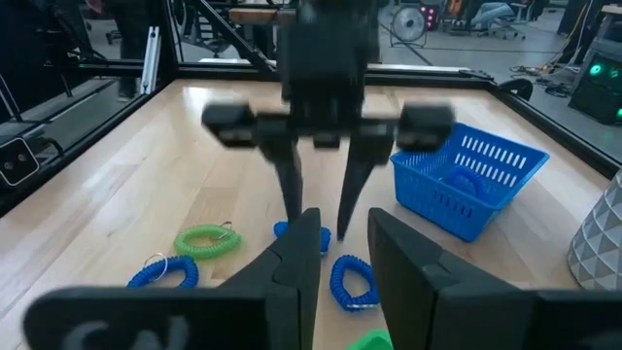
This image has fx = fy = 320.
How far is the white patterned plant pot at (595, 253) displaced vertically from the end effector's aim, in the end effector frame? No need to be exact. Down by 92 mm
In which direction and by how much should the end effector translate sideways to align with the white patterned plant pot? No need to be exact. Right by 220 mm
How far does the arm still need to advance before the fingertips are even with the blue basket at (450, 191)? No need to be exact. 184 mm
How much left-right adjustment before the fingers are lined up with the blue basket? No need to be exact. Right by 125 mm
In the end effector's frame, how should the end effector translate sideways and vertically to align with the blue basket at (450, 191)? Right by 125 mm; down by 65 mm
